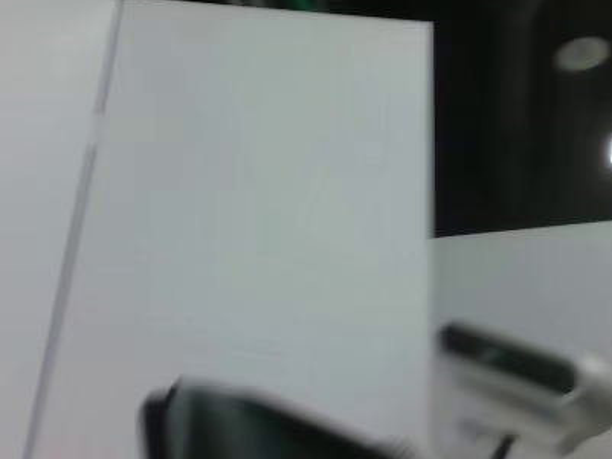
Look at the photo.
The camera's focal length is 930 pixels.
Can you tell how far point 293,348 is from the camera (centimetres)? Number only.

89.8

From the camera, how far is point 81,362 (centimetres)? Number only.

87.7

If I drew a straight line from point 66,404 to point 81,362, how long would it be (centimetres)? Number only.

4.2

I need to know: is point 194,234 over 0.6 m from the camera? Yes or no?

Yes

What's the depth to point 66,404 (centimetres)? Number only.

85.7

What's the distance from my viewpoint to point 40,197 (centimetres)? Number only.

88.3

